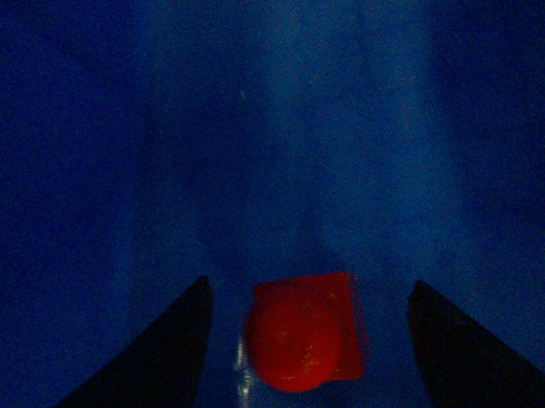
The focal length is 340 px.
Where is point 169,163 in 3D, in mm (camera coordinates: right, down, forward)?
(-63, -27, 197)

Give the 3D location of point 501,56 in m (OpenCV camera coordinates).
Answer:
(0.110, -0.076, 0.167)

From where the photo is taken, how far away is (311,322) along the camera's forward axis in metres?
0.089

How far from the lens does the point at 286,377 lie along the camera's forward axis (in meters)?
0.088

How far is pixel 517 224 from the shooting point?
0.484 ft

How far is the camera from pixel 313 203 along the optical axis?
0.172m

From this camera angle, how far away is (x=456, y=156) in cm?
16.0

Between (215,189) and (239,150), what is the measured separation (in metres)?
0.026

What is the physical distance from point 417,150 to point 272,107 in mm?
81

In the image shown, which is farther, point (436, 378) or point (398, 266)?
point (398, 266)

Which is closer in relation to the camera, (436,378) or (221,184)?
(436,378)

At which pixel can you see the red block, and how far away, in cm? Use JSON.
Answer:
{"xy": [302, 336], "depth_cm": 8.8}

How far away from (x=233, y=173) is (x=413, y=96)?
0.102 m

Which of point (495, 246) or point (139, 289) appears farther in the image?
point (139, 289)

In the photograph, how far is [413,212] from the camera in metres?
0.159

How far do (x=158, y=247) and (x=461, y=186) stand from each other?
15.6 cm

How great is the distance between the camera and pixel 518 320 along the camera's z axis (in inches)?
5.49

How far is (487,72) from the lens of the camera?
0.166m
